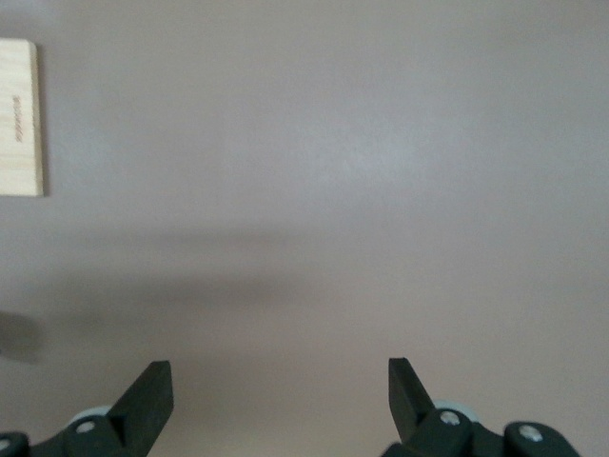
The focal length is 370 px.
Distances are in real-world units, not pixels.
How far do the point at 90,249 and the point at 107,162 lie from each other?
5.89 inches

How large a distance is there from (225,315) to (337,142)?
0.345 meters

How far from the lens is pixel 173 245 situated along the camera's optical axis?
61.3 cm

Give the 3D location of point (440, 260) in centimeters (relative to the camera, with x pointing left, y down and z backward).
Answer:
(-22.2, 5.1, -61.4)

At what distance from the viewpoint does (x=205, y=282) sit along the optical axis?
0.620 m

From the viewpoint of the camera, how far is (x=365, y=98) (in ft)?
1.914

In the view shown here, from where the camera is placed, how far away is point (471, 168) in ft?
1.955

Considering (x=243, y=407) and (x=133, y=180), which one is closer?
(x=133, y=180)

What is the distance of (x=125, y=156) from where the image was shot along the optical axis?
0.596 m

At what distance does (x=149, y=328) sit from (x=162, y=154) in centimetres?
29.6

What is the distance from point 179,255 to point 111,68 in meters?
0.317

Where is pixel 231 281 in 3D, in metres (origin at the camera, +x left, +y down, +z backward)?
(0.126, 0.086, -0.620)

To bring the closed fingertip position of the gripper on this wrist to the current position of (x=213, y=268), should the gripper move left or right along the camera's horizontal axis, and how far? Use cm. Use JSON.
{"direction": "left", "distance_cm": 14.6}

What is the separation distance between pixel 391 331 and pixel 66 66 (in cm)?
68.5

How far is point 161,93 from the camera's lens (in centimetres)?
58.4

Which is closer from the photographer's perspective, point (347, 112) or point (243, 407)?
point (347, 112)

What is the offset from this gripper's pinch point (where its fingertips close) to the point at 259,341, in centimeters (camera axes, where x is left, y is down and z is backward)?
(7.1, 13.1, -46.8)

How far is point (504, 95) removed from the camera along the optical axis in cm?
58.1

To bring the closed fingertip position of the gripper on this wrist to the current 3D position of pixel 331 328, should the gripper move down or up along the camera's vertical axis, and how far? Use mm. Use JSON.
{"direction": "down", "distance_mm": 109}

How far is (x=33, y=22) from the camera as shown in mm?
571

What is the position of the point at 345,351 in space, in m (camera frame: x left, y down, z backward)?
(-0.067, 0.210, -0.634)

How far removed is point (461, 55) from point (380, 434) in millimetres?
653

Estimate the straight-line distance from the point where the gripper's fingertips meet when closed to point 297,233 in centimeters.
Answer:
44.9

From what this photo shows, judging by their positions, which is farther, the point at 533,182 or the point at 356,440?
the point at 356,440

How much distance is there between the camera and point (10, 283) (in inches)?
24.46
